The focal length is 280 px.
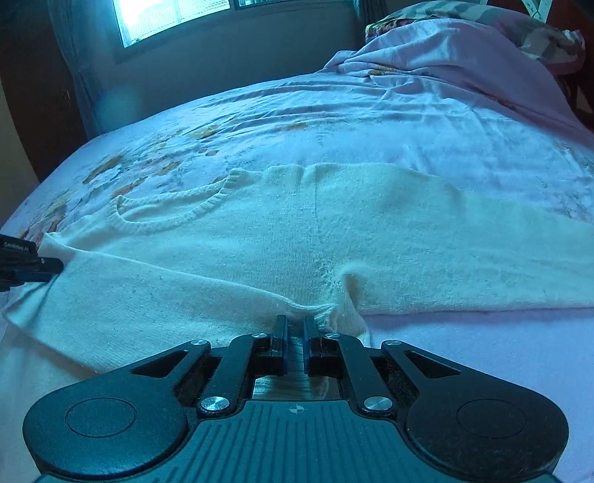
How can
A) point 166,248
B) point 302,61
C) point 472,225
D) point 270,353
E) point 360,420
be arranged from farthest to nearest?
point 302,61 > point 166,248 > point 472,225 > point 270,353 > point 360,420

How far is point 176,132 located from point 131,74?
145.6cm

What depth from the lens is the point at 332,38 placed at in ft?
4.331

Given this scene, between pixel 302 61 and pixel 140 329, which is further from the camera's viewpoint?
pixel 302 61

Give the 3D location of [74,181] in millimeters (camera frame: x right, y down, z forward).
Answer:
(-573, -194, 527)

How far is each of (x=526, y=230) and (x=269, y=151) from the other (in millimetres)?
303

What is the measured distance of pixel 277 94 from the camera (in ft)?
2.071

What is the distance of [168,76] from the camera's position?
1370 mm

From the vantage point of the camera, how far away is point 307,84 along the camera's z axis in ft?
2.201

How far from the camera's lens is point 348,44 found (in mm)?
1346

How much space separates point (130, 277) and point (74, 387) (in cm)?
17.0

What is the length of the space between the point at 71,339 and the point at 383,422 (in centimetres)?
22.2

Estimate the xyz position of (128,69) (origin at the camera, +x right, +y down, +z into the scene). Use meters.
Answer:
(-1.124, -1.250, 1.280)

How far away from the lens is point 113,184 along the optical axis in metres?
0.383

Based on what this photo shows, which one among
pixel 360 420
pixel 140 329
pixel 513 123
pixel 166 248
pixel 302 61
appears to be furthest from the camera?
pixel 302 61

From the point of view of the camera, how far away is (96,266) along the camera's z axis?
0.716ft

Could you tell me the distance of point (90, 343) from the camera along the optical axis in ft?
0.500

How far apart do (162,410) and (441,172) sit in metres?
0.290

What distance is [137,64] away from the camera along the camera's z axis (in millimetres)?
1276

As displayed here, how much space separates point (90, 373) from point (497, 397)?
0.710 feet

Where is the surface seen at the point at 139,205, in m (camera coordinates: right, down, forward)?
(-0.191, -0.062, 0.294)

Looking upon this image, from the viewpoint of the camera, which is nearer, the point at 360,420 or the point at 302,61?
the point at 360,420

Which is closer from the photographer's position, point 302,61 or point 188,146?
point 188,146
